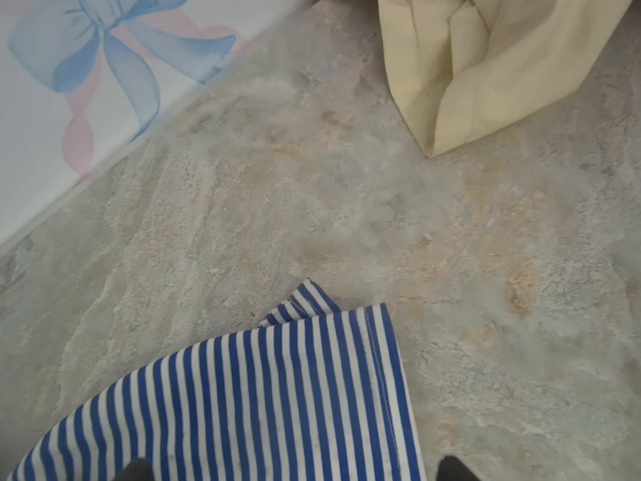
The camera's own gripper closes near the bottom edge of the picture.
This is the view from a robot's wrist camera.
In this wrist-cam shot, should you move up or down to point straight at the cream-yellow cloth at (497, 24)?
up
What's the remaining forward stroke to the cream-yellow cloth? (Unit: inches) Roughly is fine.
about 8 in
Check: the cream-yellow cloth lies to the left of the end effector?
no
